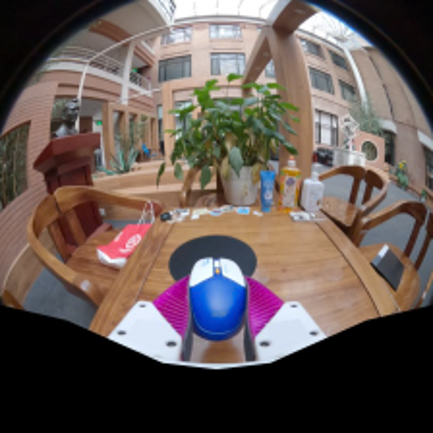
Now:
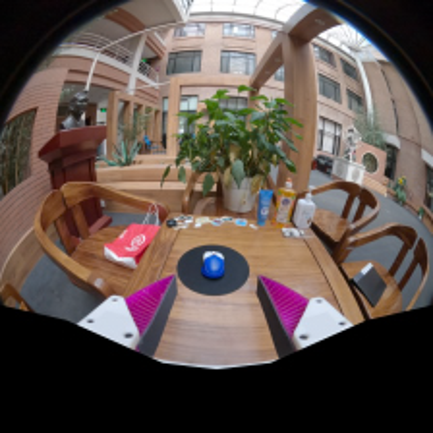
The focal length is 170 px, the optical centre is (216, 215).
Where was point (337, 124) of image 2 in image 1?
[333, 116]
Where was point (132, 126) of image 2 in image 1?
[128, 136]
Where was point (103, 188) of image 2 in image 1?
[96, 191]
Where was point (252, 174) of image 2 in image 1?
[251, 163]
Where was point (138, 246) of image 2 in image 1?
[133, 246]
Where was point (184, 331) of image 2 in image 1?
hidden
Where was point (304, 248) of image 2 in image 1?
[317, 231]
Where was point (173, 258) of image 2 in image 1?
[165, 252]
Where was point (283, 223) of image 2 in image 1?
[290, 207]
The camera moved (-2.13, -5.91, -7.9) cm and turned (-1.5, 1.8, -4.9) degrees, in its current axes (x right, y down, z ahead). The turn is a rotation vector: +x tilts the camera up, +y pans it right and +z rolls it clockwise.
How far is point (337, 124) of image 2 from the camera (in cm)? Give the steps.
Same point in image 1: (333, 116)
Lens distortion: too large to triangulate
Depth ≈ 515.8 cm
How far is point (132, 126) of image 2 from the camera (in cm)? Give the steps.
Same point in image 1: (128, 136)
Lens distortion: too large to triangulate
Depth ≈ 479.8 cm
